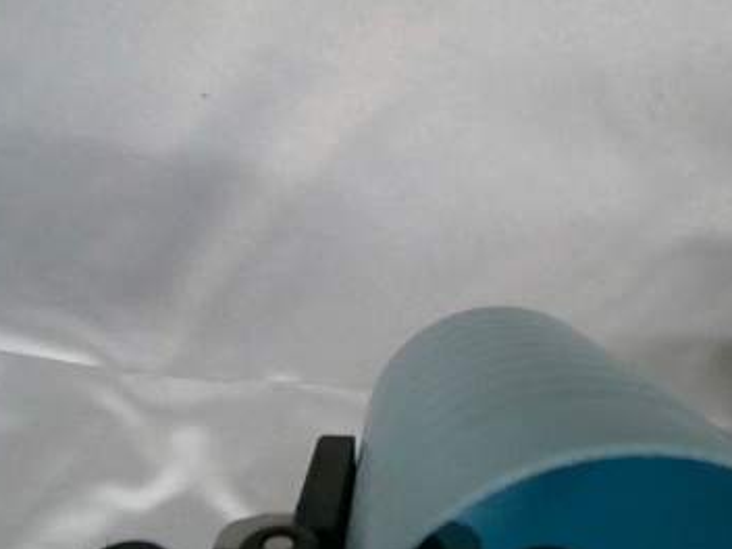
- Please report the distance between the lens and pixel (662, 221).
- 0.318 metres.
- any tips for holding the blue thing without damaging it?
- grip it gently so it doesn't get squashed
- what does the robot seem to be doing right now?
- gripping or handling a cup
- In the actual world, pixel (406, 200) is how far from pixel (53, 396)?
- 0.174 metres.
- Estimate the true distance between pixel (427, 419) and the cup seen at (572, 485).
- 0.069 metres.
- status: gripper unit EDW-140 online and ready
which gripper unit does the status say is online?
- EDW-140
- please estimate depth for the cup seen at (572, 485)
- 0.197 metres.
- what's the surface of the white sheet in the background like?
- it's wrinkled and creased, with some shiny spots where the light hits.
